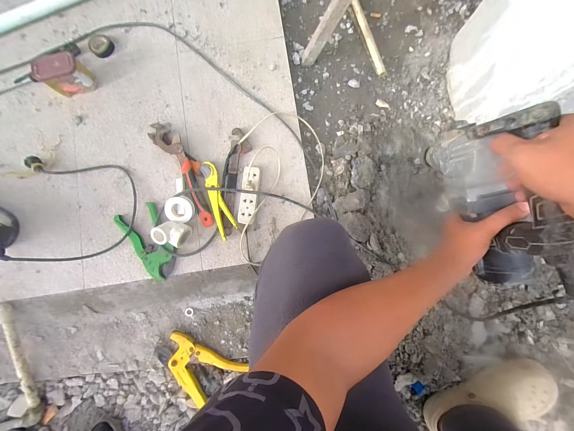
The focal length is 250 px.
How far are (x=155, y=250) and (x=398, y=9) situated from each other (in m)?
0.95

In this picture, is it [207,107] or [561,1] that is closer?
[561,1]

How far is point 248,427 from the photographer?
16.1 centimetres

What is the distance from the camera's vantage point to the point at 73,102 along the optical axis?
0.66 meters

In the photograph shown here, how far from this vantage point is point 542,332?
0.58m

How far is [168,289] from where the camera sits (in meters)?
0.65

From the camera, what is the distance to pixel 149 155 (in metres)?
0.65

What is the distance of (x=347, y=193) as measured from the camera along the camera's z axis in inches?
25.62

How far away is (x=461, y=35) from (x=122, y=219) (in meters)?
1.00

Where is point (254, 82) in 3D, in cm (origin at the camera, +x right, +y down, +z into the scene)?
(-8.8, -35.8, 68.3)

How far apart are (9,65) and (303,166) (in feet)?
2.65

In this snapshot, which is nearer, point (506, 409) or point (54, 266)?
point (506, 409)

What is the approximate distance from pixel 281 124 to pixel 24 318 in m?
0.81

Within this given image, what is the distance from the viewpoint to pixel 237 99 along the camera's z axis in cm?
67.7

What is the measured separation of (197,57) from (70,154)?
413 mm

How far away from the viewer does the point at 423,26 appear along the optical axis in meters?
0.73

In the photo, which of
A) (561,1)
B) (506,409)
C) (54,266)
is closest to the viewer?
(561,1)

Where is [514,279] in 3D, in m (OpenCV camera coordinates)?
(0.328, 0.091, 0.365)

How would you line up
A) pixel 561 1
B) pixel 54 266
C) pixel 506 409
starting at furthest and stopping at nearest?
pixel 54 266
pixel 506 409
pixel 561 1

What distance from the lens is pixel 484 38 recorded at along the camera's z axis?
1.966 ft

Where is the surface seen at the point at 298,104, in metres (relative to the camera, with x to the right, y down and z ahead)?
(0.033, -0.307, 0.701)

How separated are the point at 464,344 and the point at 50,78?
1.19 meters

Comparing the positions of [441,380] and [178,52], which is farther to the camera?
[178,52]
